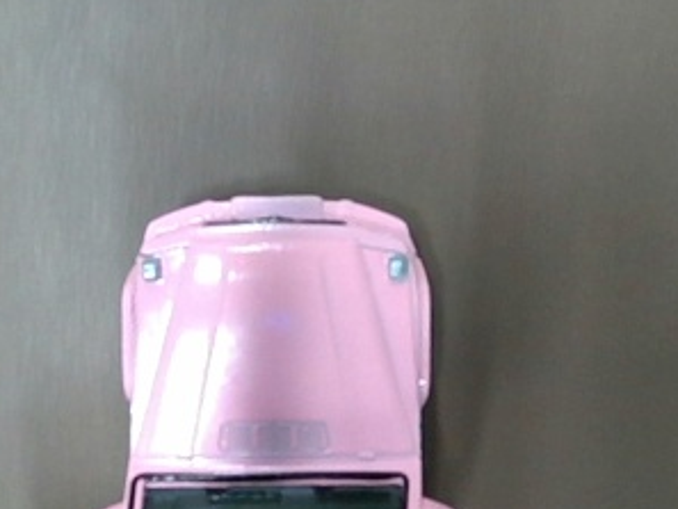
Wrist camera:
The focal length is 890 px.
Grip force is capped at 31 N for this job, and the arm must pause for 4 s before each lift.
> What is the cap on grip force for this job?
The grip force is capped at 31 N.
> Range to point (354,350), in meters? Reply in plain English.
I'd say 0.131 m.
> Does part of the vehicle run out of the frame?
Yes, the vehicle is cut off by the bottom edge of the photo.
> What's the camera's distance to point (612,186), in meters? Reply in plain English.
Maybe 0.165 m.
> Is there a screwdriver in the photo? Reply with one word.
No
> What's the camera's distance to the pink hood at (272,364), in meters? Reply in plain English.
Estimated at 0.130 m.
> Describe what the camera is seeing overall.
The front part of a pink toy car is seen from above, with the bottom edge of the photo cutting off the rest. It sits on a plain grey-brown surface with nothing else around it.
